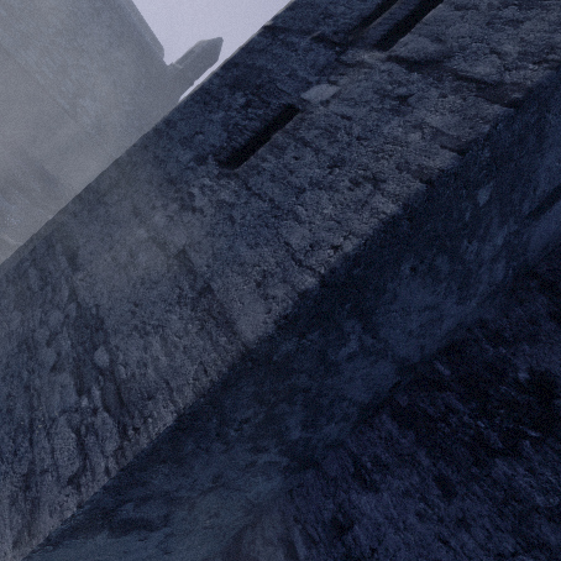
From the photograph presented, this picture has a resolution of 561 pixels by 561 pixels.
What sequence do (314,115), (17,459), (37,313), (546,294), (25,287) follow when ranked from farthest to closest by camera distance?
1. (546,294)
2. (25,287)
3. (37,313)
4. (314,115)
5. (17,459)

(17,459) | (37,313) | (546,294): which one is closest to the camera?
(17,459)

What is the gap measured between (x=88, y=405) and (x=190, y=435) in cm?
83

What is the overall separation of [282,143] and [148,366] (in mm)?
2138

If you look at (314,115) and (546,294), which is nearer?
(314,115)

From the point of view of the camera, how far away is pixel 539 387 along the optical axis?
395cm

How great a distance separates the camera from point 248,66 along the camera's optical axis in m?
4.38

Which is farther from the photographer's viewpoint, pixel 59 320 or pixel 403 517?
pixel 403 517

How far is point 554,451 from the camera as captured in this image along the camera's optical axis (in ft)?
12.0

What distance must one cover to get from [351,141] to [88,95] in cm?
2102

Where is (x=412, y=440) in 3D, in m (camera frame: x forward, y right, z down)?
(4.13, 1.30, 1.61)

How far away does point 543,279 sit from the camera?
4.43m

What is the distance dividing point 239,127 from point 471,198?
7.14 feet

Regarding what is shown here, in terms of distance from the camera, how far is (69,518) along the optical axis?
243 cm

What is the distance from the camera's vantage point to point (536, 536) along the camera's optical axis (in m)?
3.43

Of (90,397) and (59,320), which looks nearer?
(90,397)

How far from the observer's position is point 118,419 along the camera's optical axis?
2645 mm

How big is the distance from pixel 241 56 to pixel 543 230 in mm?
3702

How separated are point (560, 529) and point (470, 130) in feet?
10.6

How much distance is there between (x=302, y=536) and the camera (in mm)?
4067

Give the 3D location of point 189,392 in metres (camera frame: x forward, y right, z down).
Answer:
(2.52, -0.60, 0.72)

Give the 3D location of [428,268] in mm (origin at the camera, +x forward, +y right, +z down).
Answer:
(3182, 1129, -94)

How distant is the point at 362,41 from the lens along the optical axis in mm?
3687
